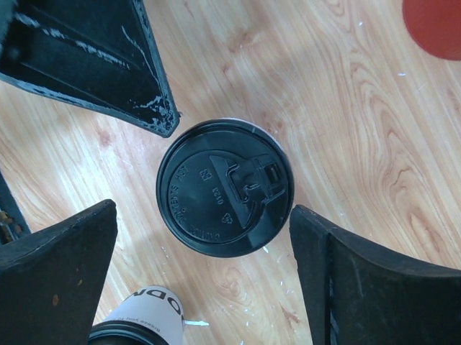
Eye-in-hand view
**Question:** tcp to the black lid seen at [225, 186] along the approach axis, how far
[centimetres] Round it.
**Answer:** 3 centimetres ahead.

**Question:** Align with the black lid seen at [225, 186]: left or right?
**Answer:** Right, I think.

